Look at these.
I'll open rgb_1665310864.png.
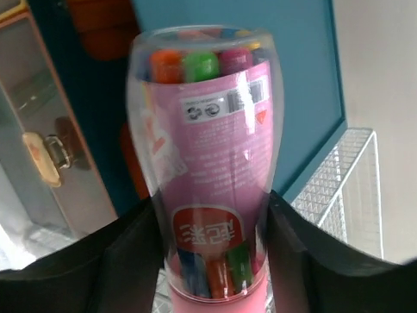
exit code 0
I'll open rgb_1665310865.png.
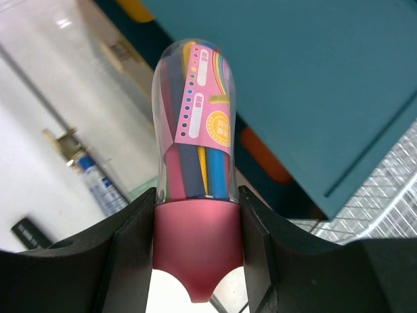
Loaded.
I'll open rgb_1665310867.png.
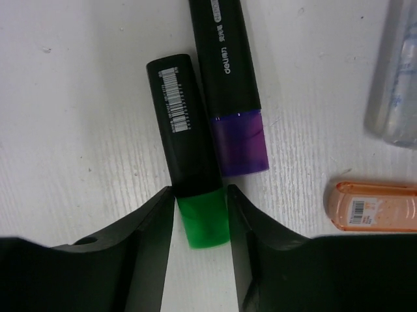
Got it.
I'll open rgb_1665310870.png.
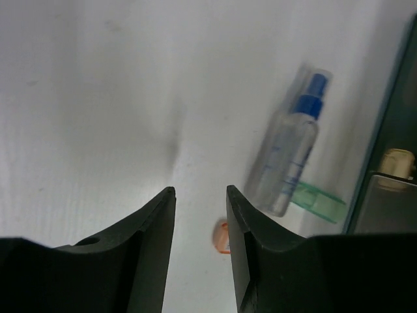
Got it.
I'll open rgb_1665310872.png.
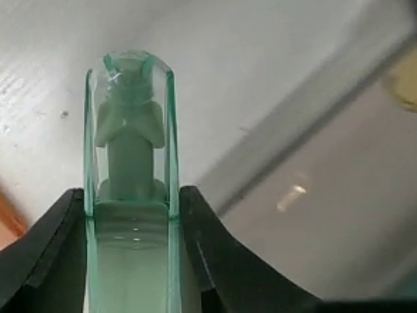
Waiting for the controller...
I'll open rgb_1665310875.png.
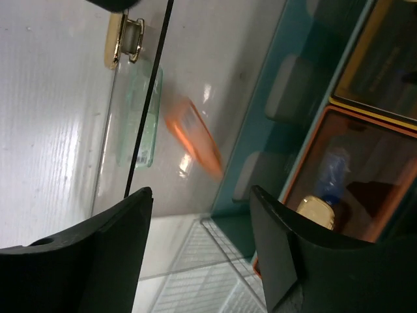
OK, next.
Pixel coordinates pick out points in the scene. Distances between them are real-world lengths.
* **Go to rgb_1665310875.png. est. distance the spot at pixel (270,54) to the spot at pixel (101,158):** 18.2 cm.
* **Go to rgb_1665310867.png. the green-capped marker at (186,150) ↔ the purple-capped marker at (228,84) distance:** 3.9 cm.
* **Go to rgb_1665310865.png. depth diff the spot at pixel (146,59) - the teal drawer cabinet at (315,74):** 4.9 cm.
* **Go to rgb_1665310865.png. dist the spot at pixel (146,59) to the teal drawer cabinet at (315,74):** 15.8 cm.
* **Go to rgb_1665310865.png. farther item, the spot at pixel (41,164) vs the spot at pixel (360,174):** The spot at pixel (41,164).
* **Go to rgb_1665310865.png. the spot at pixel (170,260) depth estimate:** 10.8 cm.
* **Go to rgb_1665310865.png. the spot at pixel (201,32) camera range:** 19.6 cm.
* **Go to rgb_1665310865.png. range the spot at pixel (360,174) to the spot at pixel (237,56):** 12.8 cm.
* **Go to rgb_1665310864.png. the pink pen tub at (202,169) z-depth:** 10.7 cm.
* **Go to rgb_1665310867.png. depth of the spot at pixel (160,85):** 13.2 cm.
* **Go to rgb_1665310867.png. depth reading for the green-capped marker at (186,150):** 13.5 cm.
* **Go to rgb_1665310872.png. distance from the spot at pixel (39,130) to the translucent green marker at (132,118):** 7.7 cm.
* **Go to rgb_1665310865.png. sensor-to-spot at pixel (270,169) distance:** 26.6 cm.
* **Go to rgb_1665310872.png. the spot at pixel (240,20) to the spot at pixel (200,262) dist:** 13.0 cm.
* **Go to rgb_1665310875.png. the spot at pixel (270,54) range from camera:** 24.8 cm.
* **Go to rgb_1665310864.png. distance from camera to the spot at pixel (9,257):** 32.3 cm.
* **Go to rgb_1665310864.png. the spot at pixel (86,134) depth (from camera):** 20.5 cm.
